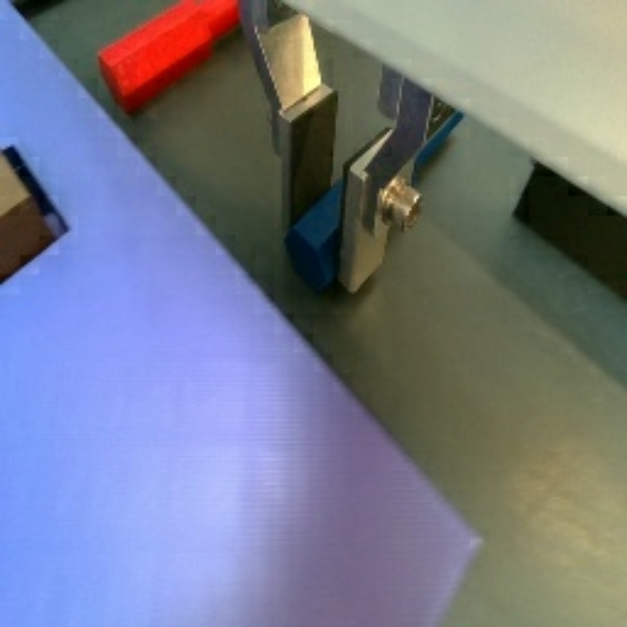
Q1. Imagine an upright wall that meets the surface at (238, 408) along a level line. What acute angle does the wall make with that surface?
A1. approx. 89 degrees

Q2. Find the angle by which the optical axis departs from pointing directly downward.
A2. approx. 33 degrees

